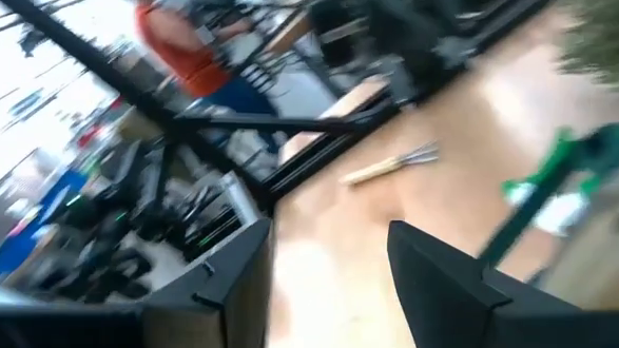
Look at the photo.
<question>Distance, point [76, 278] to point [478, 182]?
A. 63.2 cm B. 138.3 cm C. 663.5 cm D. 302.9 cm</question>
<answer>A. 63.2 cm</answer>
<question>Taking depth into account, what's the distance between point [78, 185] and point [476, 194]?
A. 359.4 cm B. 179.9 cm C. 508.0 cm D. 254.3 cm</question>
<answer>A. 359.4 cm</answer>
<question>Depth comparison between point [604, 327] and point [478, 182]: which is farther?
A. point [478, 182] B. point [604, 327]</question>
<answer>A. point [478, 182]</answer>
